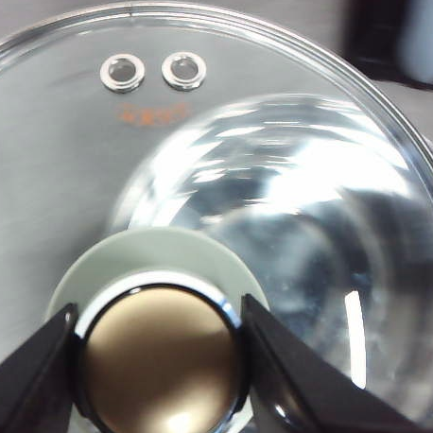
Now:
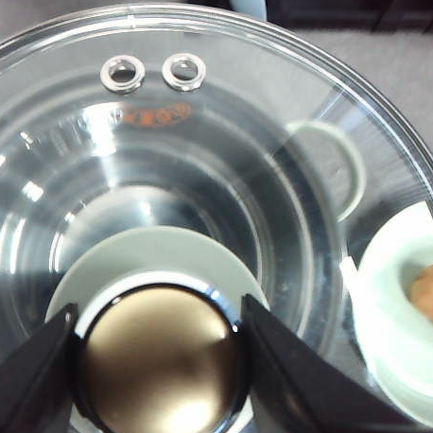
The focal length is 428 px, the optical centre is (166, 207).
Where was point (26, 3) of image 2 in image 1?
hidden
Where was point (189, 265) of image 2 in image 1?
moved
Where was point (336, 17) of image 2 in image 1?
out of view
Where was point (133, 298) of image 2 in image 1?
moved
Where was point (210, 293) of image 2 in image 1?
moved
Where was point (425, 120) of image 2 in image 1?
out of view
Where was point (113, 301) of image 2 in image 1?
moved
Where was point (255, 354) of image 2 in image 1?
on the gripper
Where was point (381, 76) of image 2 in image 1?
out of view
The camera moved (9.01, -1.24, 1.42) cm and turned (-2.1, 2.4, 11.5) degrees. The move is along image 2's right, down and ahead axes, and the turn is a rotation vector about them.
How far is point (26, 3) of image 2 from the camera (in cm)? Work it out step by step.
In image 1: hidden, so can't triangulate
Depth ≈ 41.3 cm
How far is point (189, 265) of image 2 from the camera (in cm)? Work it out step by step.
In image 1: it moved, so can't triangulate
Depth ≈ 11.2 cm
